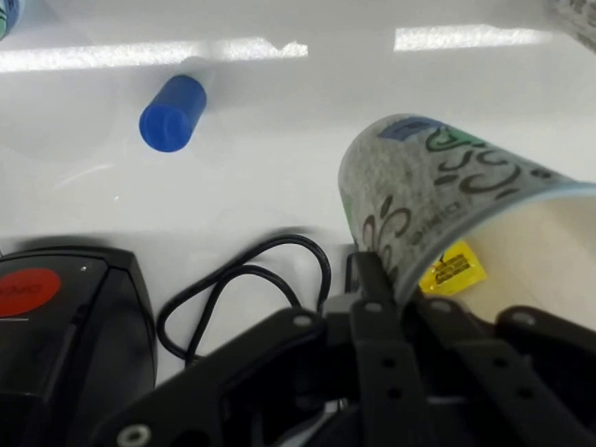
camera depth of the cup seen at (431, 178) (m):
0.153
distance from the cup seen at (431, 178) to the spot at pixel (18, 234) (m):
0.348
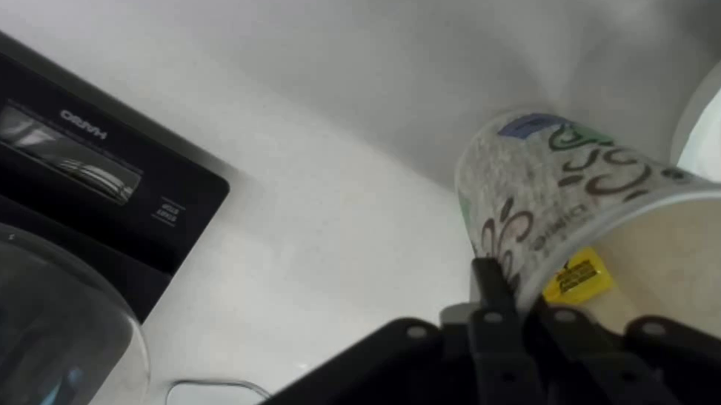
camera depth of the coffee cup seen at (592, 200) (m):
0.129
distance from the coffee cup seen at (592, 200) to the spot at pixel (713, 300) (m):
0.060
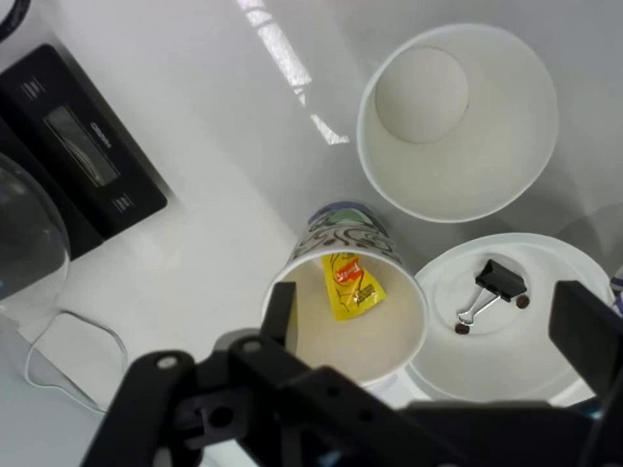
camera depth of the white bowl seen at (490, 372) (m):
0.362
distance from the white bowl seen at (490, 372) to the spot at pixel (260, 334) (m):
0.298
